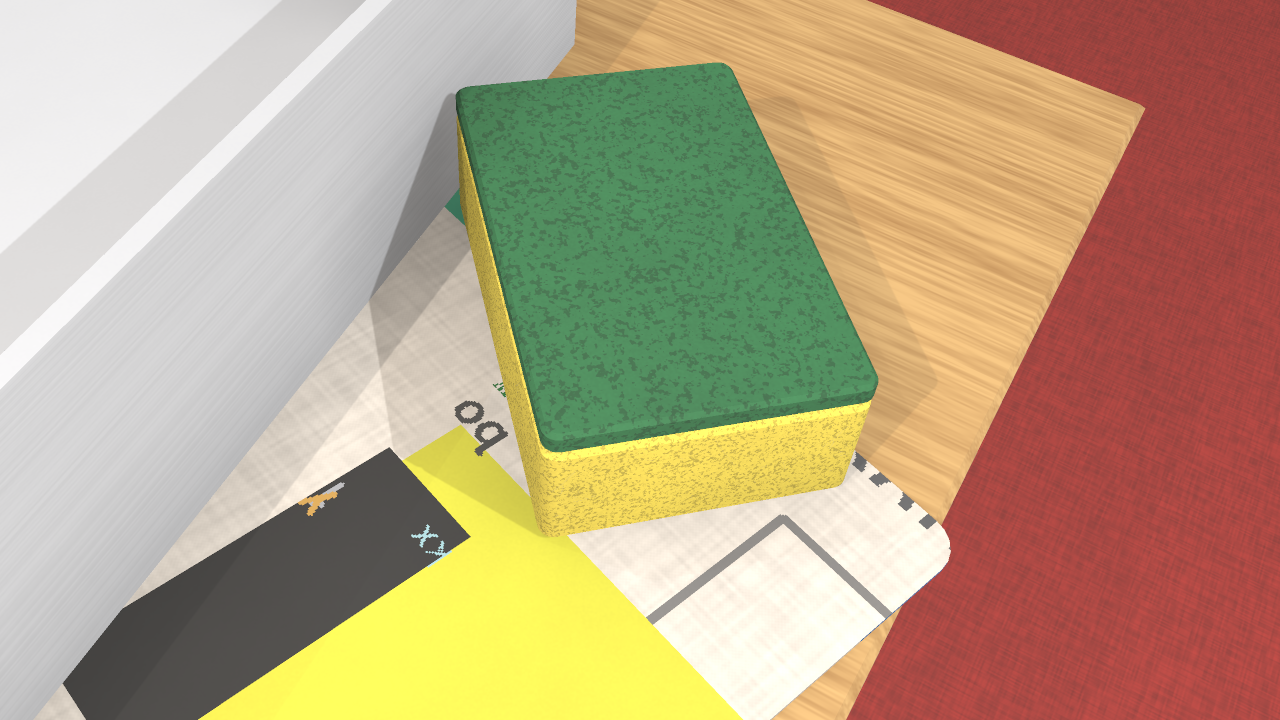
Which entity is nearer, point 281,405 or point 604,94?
point 281,405

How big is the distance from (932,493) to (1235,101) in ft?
5.601

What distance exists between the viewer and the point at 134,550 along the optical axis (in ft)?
0.836

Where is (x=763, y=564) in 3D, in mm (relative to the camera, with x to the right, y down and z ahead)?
(27, 45, 277)

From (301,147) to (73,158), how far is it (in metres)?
0.113

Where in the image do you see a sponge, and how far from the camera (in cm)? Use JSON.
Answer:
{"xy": [653, 298], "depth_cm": 27.3}

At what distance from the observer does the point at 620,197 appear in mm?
292

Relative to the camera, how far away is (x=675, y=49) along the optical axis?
395 millimetres

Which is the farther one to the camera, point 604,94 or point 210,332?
point 604,94

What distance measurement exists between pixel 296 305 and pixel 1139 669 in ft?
3.612

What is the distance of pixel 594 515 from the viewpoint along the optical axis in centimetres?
27.2

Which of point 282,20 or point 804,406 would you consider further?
point 282,20

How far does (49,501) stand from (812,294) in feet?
0.514

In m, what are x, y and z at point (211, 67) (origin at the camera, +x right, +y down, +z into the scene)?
(-0.124, -0.084, 0.365)

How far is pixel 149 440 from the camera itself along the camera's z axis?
0.245 m

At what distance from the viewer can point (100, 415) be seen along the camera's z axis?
22.7 cm

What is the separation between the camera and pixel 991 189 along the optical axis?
1.194ft

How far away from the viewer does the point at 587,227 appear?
285 mm
